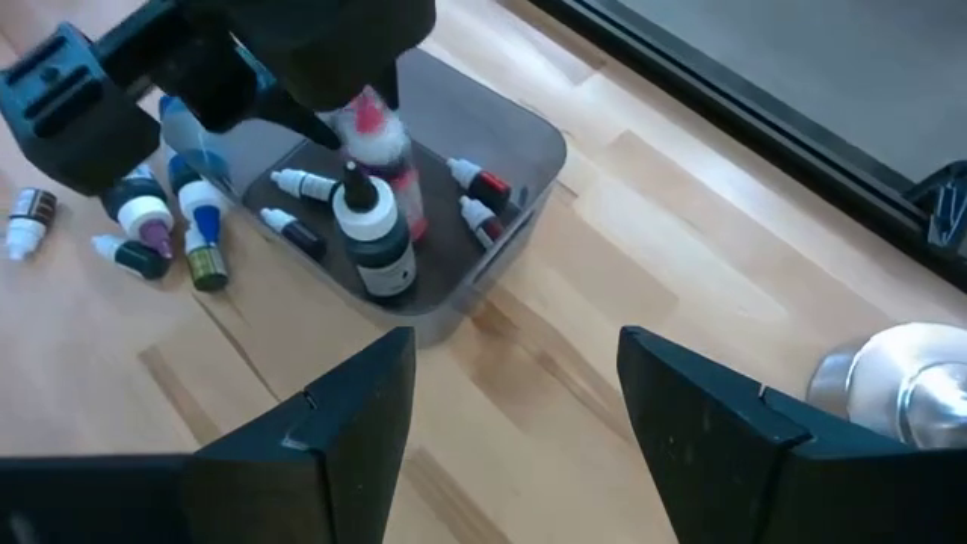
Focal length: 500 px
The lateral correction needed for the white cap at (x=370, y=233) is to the left.
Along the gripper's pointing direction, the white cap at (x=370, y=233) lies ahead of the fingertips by 12.1 cm.
